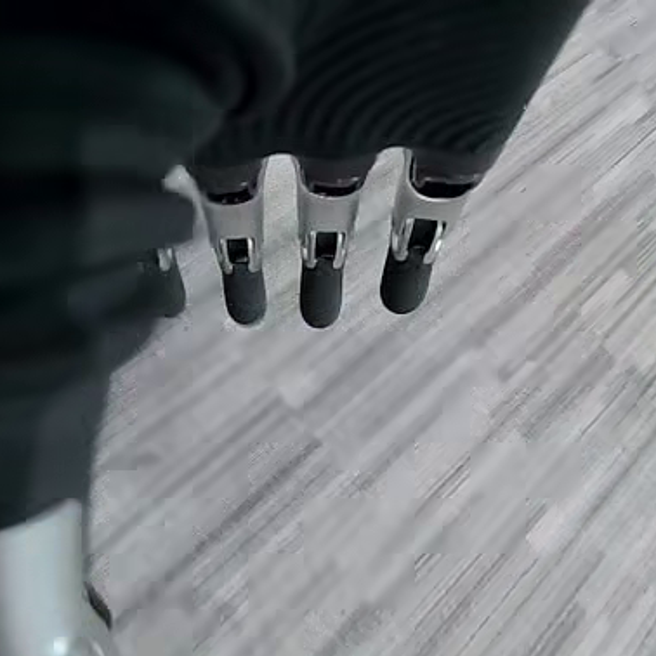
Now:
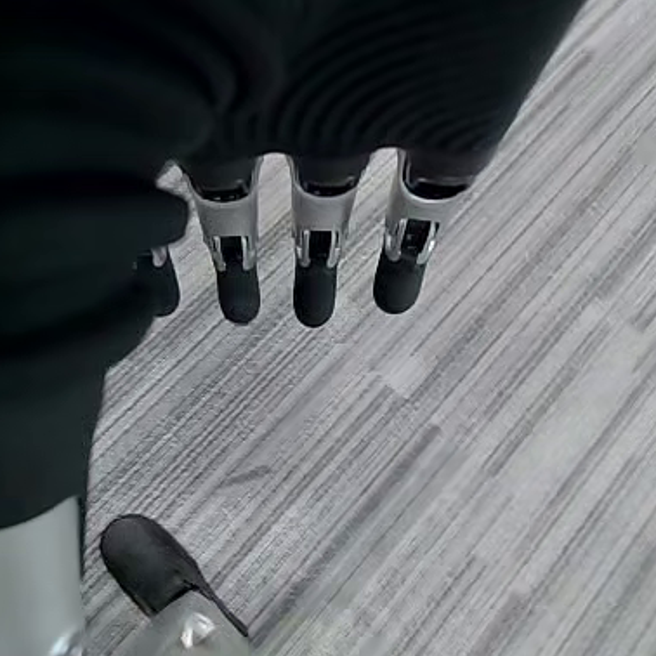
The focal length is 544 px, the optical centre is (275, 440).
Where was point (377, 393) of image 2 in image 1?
[269, 401]
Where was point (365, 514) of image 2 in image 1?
[240, 512]
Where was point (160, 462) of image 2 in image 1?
hidden
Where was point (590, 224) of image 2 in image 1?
[476, 283]
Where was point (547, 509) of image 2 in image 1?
[403, 527]
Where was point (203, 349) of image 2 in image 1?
hidden
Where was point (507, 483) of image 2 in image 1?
[372, 500]
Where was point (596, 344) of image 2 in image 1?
[465, 388]
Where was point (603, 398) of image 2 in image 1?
[464, 436]
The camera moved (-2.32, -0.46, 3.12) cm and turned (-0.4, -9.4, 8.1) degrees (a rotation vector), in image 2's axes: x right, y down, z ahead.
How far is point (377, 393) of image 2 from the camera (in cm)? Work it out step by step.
Same point in image 1: (269, 401)
Lens distortion: small
Without the rotation = (269, 401) rotated by (0.4, 9.4, -8.1) degrees = (353, 392)
Shift in x = 353 − 377 = -24 px
Pixels from centre = 353 − 275 = 78 px
Depth = (focal length × move right − pixels from centre × move ahead) / shift = (544 × (-2.32) − 78 × 3.12) / (-24) = (-1262.08 − 243.36) / (-24) = -1505.44 / (-24) = 62.7 cm
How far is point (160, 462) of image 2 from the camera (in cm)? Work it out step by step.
Same point in image 1: hidden, so can't triangulate
Depth by eye ≈ 55.9 cm
